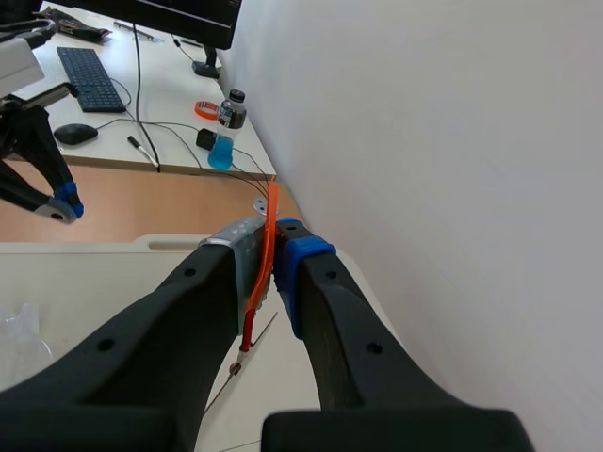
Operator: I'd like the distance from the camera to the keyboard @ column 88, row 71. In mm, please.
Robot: It's about 1128 millimeters away.
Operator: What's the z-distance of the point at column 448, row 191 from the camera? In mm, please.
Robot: 633 millimeters or so.
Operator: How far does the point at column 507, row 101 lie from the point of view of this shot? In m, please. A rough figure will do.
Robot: 0.55 meters.
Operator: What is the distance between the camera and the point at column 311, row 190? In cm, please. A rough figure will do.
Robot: Its depth is about 100 centimeters.
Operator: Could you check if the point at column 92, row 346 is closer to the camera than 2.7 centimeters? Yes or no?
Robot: no
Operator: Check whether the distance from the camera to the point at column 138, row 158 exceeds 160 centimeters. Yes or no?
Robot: no
